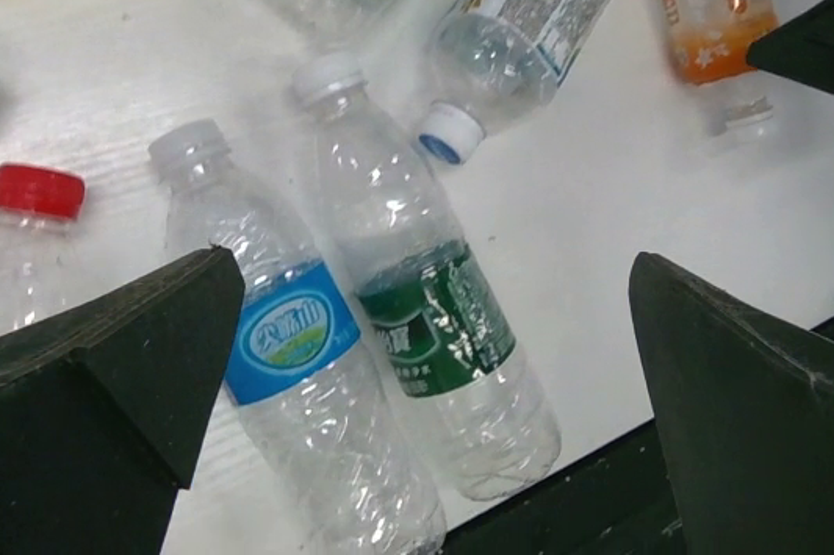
Operator: Quick check: is the bottle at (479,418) more than 8.6 cm wide?
Robot: no
Operator: How should the bottle at (479,418) be displaced, using the camera's left/right, up/down and forward/back directions, so that it sits where the blue-and-white label at (299,332) is? Answer in cm. Use signs: + is right and up and forward.
Robot: (-7.6, 4.7, -3.2)
Operator: Would the green label at (437,319) be narrow enough to fit between fingers spread 3 cm apart?
Robot: no
Operator: The location of the green label at (437,319): how do I move the bottle at (479,418) there, using the camera's left/right, up/down and forward/back? Answer in cm. Use signs: + is right and up and forward.
Robot: (-2.0, 4.7, -0.3)
